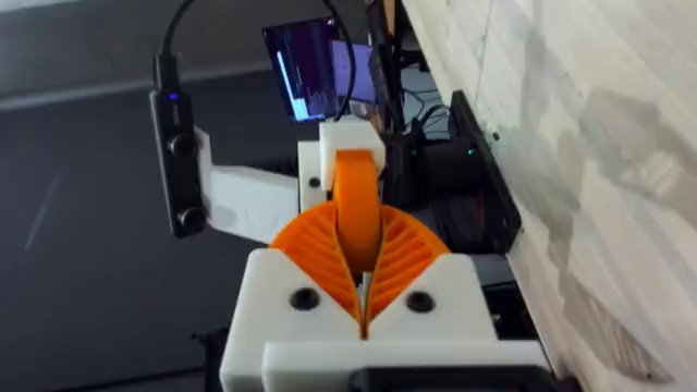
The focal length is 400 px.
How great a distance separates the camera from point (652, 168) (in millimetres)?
209

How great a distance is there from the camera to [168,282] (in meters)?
2.08

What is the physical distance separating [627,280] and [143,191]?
2.49 m

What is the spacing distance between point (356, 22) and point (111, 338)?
2191 millimetres

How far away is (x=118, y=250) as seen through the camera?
2173 millimetres

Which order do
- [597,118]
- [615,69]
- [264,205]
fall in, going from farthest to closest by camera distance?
[264,205] > [597,118] > [615,69]

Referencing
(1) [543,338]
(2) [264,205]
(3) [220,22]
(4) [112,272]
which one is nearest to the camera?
(2) [264,205]

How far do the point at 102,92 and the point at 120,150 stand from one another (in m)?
0.56

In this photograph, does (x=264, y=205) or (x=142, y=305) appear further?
(x=142, y=305)

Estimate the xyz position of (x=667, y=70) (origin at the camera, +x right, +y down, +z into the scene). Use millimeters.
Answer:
(151, -58, 192)

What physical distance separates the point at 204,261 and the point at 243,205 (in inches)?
76.97

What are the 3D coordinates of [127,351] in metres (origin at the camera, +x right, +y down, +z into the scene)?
(-1.117, 0.799, 1.970)

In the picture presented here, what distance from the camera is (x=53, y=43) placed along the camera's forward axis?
8.408 ft

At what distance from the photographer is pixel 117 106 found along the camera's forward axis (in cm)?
258.5

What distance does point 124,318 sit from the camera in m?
2.03

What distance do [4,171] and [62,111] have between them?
491mm

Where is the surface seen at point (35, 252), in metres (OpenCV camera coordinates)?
(-1.769, 0.345, 2.211)

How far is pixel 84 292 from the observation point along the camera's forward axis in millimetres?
2098

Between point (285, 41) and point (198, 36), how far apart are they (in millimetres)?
791

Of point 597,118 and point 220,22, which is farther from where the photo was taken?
point 220,22

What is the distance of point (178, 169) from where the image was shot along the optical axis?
1.056 ft

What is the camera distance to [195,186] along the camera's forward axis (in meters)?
0.33

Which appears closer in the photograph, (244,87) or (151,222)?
(151,222)
